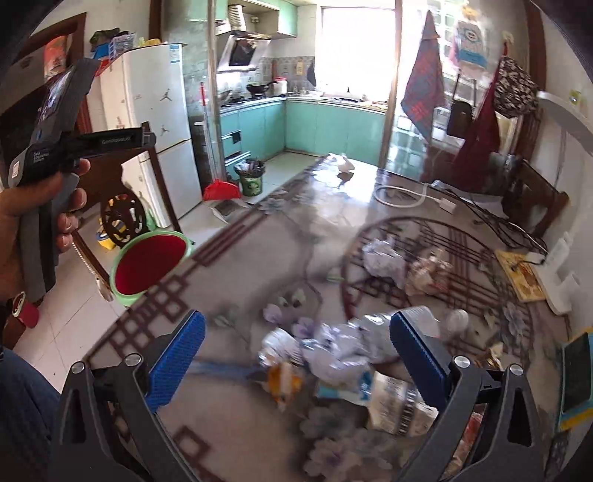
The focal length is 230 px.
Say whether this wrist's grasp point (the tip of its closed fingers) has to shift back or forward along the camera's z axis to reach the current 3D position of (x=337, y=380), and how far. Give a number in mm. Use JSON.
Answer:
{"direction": "forward", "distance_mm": 63}

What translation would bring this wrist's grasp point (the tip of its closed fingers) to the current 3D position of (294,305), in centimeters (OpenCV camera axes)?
(-0.5, 4.2, 18.7)

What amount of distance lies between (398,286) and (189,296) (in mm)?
327

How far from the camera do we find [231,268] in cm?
36.3

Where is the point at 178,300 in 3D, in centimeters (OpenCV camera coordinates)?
(-18.4, 7.8, 31.3)

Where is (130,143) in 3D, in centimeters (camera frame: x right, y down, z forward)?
(-14.7, -9.4, 14.5)

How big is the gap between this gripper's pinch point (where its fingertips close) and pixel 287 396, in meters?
0.141

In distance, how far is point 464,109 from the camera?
67.4 centimetres

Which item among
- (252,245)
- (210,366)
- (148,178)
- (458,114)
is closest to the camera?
(210,366)

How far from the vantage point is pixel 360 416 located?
200 millimetres

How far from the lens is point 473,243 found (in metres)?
0.426

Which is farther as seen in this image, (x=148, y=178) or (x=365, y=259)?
(x=148, y=178)

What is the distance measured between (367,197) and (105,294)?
863 millimetres

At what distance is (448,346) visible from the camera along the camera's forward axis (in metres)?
0.257

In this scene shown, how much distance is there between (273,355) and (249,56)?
309.2 cm

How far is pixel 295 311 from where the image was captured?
1.015 ft

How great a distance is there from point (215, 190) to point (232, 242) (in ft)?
4.778

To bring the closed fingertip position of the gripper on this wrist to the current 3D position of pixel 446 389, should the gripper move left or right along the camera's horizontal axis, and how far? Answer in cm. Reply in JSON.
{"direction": "right", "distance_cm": 5.1}

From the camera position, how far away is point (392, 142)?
1.046 meters

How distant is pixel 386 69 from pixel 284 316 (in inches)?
121.69

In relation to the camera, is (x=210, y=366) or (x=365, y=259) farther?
(x=365, y=259)

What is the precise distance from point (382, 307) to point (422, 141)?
1044 mm

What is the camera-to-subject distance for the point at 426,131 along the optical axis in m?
0.848

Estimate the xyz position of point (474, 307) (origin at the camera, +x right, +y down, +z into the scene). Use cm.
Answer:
(30.8, 10.1, 30.0)

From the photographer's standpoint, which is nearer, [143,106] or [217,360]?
[217,360]

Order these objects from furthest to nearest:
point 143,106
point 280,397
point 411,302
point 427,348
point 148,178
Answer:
point 148,178, point 143,106, point 411,302, point 280,397, point 427,348

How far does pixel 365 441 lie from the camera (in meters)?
0.177
